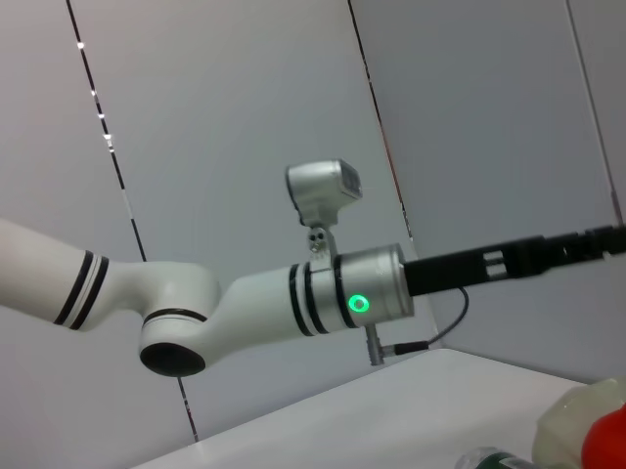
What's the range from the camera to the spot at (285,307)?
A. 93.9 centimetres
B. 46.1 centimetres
B. 46.1 centimetres
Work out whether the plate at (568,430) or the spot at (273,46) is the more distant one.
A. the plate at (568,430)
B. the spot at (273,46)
B. the spot at (273,46)
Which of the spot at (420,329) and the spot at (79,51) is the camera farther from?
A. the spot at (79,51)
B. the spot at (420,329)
B. the spot at (420,329)
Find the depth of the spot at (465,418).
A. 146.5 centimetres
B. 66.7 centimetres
B. 66.7 centimetres
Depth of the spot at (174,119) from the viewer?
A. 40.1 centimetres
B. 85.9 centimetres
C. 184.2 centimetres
B. 85.9 centimetres
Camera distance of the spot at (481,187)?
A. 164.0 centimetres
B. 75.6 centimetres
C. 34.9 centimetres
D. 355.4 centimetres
B. 75.6 centimetres
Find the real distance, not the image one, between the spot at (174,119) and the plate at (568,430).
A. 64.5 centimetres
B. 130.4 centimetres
A. 64.5 centimetres
